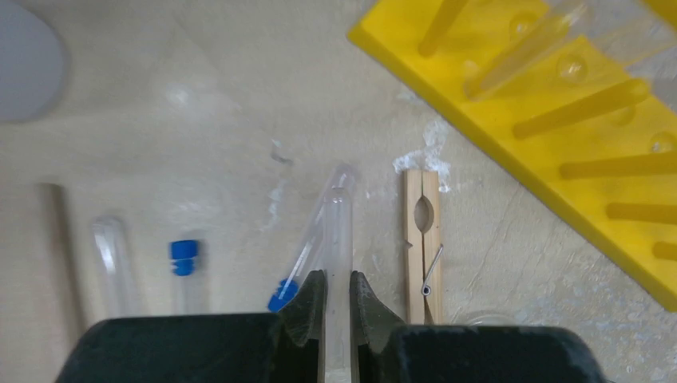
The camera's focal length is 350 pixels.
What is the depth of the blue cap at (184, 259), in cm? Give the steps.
Real span: about 1.8 cm
Edges: (184, 240), (184, 275)
Span in pixels = 275 - 240 = 35 px
Depth = focal length * real span / span in pixels = 350 * 1.8 / 35 = 18.0 cm
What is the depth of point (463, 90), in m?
0.17
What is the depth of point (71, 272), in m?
0.18
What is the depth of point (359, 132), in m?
0.19
